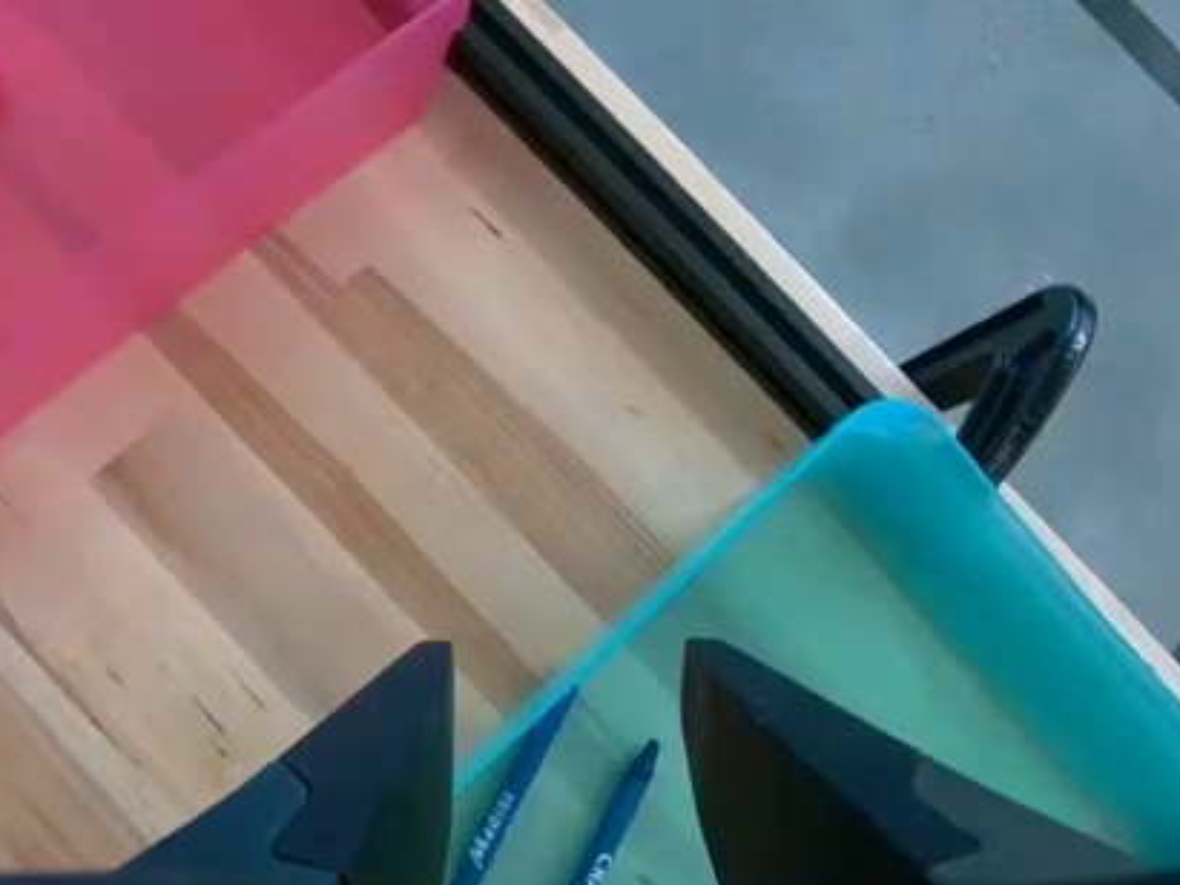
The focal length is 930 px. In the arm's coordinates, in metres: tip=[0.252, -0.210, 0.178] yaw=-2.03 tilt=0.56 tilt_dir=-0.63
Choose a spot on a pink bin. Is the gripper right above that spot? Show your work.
Pink bin: pixel (101, 288)
Where the gripper would land: (460, 693)
Error right in the image ≈ -0.105 m
Error up in the image ≈ 0.108 m
Image right, in the arm's axes = (cos(yaw), sin(yaw)) = (cos(-2.03), sin(-2.03)) = (-0.443, -0.896)
Image up, in the arm's axes = (-sin(yaw), cos(yaw)) = (0.896, -0.443)
Move = error right × image right + error up × image up = -0.105 × (-0.443, -0.896) + 0.108 × (0.896, -0.443) = (0.143, 0.046) m
Target = tip + move = (0.252, -0.210) + (0.143, 0.046) = (0.395, -0.164) m
Distance to move = √(0.143² + 0.046²) = 0.150 m
Lined up (within 0.02 m)? 0.150 ≥ 0.02, so no
